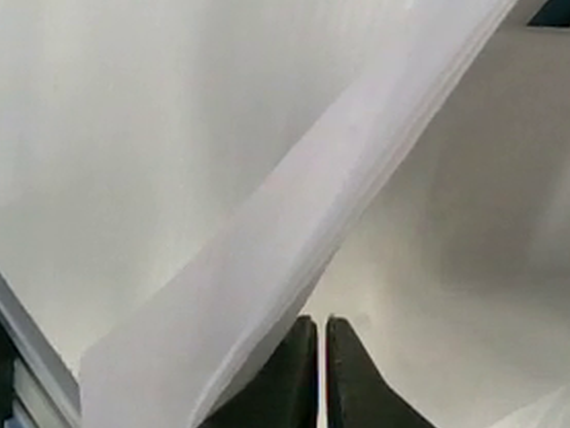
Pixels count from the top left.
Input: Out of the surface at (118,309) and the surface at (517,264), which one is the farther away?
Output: The surface at (118,309).
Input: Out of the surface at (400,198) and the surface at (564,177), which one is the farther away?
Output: The surface at (400,198).
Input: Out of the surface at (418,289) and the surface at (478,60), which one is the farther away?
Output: The surface at (418,289).
